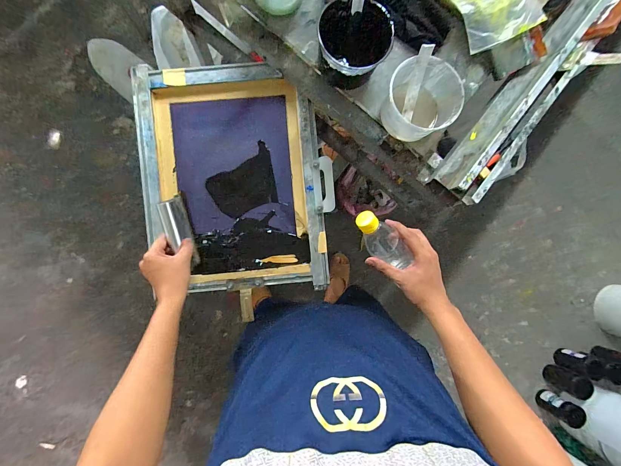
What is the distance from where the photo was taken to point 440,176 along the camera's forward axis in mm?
560

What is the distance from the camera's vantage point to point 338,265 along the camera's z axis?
137.2cm

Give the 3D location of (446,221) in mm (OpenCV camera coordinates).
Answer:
(691, -61, 1432)

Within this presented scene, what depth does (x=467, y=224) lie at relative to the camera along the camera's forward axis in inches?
56.17

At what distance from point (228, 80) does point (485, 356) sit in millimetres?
725

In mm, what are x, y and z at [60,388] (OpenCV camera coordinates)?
(-1152, 715, 1303)

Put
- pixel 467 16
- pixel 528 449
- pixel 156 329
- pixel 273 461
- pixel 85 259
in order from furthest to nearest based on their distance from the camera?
pixel 85 259, pixel 467 16, pixel 156 329, pixel 528 449, pixel 273 461

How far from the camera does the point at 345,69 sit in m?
0.489

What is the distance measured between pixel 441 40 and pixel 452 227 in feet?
3.378

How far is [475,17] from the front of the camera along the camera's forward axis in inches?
21.72

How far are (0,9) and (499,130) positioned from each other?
2095 mm

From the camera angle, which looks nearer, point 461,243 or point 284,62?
point 284,62

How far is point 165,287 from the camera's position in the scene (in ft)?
1.538

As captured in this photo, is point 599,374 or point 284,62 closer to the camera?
point 284,62

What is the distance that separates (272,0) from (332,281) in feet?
3.332

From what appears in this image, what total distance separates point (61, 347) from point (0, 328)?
252mm

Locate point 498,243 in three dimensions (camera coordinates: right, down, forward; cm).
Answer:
(97.9, 5.1, 147.2)

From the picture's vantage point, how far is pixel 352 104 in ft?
1.915

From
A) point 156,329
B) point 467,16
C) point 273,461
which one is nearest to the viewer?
point 273,461

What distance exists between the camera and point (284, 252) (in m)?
0.673

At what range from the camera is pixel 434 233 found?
4.837 feet

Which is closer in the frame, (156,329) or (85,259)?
(156,329)

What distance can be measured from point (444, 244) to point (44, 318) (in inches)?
74.89
